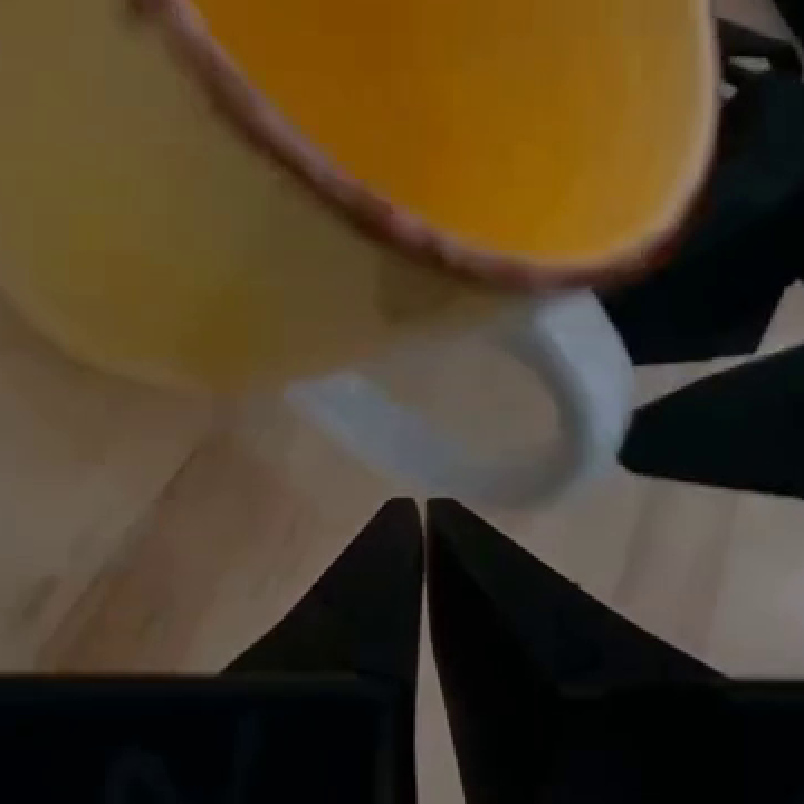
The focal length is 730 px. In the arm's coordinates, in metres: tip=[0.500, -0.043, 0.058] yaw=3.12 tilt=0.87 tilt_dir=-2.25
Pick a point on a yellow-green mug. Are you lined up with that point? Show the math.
Yellow-green mug: at (289, 186)
Going straight down, the gripper lands at: (259, 562)
Offset right in the image ≈ -0.047 m (as if seen from straight overhead; perspective puts the point's pixel right of the landing spot)
Offset up in the image ≈ 0.021 m
Image right, in the arm's axes = (cos(yaw), sin(yaw)) = (cos(3.12), sin(3.12)) = (-1.000, 0.022)
Image up, in the arm's axes = (-sin(yaw), cos(yaw)) = (-0.022, -1.000)
Move = offset right × image right + offset up × image up = -0.047 × (-1.000, 0.022) + 0.021 × (-0.022, -1.000) = (0.047, -0.022) m
New position = tip + move = (0.500, -0.043) + (0.047, -0.022) = (0.547, -0.065) m
Length of the move = √(0.047² + (-0.022)²) = 0.052 m
Lined up (within 0.02 m)? 0.052 ≥ 0.02, so no
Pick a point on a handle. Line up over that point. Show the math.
Handle: at (566, 342)
Going straight down, the gripper lands at: (259, 562)
Offset right in the image ≈ 0.002 m
Offset up in the image ≈ 0.022 m
Image right, in the arm's axes = (cos(yaw), sin(yaw)) = (cos(3.12), sin(3.12)) = (-1.000, 0.022)
Image up, in the arm's axes = (-sin(yaw), cos(yaw)) = (-0.022, -1.000)
Move = offset right × image right + offset up × image up = 0.002 × (-1.000, 0.022) + 0.022 × (-0.022, -1.000) = (-0.002, -0.022) m
New position = tip + move = (0.500, -0.043) + (-0.002, -0.022) = (0.498, -0.065) m
Length of the move = √((-0.002)² + (-0.022)²) = 0.022 m
Lined up before moving (within 0.02 m)? 0.022 ≥ 0.02, so no
